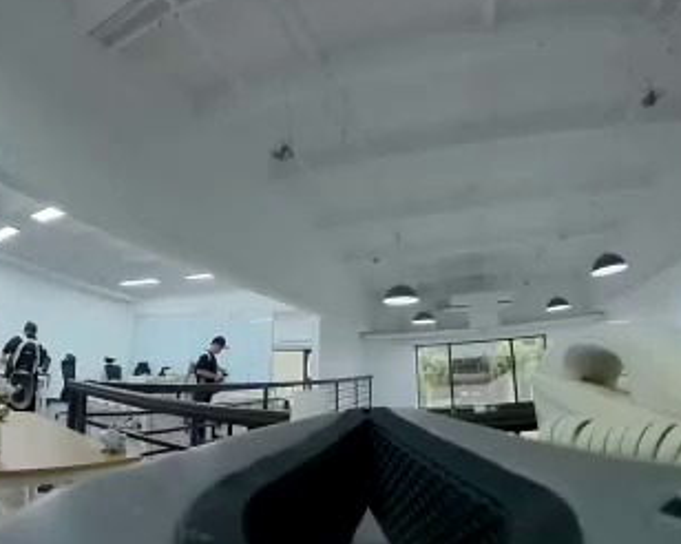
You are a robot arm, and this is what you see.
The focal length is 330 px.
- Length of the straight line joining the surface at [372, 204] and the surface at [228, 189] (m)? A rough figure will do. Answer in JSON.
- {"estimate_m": 2.17}
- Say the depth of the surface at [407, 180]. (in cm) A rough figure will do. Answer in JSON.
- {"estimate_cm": 438}
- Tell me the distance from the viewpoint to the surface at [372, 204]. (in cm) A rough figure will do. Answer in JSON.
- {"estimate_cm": 497}
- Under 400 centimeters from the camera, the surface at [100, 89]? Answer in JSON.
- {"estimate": true}
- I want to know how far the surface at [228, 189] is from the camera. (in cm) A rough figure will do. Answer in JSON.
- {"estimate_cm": 376}
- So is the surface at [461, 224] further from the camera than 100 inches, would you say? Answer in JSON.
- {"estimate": true}
